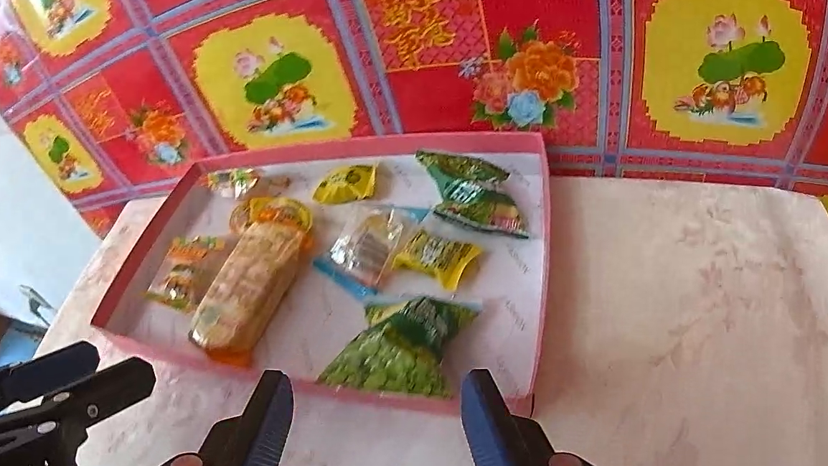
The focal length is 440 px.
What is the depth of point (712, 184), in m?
0.23
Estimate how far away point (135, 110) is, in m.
0.31
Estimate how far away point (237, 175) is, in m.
0.30
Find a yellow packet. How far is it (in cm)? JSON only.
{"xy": [443, 259], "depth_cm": 22.8}
